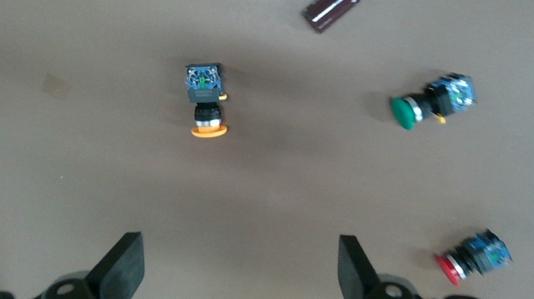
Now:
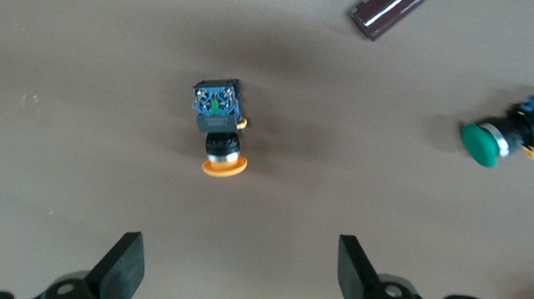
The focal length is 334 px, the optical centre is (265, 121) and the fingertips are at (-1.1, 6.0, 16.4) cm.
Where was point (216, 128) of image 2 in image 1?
[203, 99]
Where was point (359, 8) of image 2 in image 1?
[309, 8]
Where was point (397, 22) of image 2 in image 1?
[337, 20]
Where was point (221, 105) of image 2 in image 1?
[206, 81]
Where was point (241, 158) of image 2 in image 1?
[222, 125]
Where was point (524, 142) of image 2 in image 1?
[432, 110]
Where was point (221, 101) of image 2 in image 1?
[207, 78]
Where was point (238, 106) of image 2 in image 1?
[220, 83]
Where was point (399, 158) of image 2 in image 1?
[346, 126]
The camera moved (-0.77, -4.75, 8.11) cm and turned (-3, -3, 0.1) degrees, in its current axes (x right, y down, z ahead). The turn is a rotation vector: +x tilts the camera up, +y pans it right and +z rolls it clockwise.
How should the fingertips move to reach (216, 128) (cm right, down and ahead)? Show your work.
In image 1: (203, 99)
Lens distortion: small
With the camera's turn undone = (203, 99) rotated by (3, 3, -0.1) degrees = (221, 82)
Disparity in y = 82 − 128 = -46 px
Pixels from centre = 82 − 121 = -39 px
Depth = (focal length × move down − pixels from centre × move ahead) / disparity = (334 × (-4.75) − (-39) × 8.11) / (-46) = (-1586.5 − (-316.29)) / (-46) = -1270.21 / (-46) = 27.6 cm
Right of the camera = (x − centre x) × depth / focal length = (216 − 265) × 27.6 / 334 = -4.0 cm
Down from the camera = (y − centre y) × depth / focal length = (128 − 121) × 27.6 / 334 = 0.6 cm
From the fingertips = (right, down, depth) − fingertips = (-4.0, 0.6, 27.6) − (-1.1, 6.0, 16.4) = (-2.9, -5.4, 11.2) cm
If I closed now, would that point be between the fingertips? no
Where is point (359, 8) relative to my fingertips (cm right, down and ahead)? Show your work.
In image 1: (309, 8)
Lens distortion: small
With the camera's turn undone = (309, 8) rotated by (3, 3, -0.1) degrees = (328, -13)
Disparity in x = 328 − 359 = -31 px
Pixels from centre = 328 − 265 = 63 px
Depth = (focal length × move right − pixels from centre × move ahead) / disparity = (334 × (-0.77) − 63 × 8.11) / (-31) = (-257.18 − 510.93) / (-31) = -768.11 / (-31) = 24.8 cm
Right of the camera = (x − centre x) × depth / focal length = (359 − 265) × 24.8 / 334 = 7.0 cm
Down from the camera = (y − centre y) × depth / focal length = (8 − 121) × 24.8 / 334 = -8.4 cm
From the fingertips = (right, down, depth) − fingertips = (7.0, -8.4, 24.8) − (-1.1, 6.0, 16.4) = (8.1, -14.4, 8.4) cm
If I closed now, would that point be between the fingertips? no
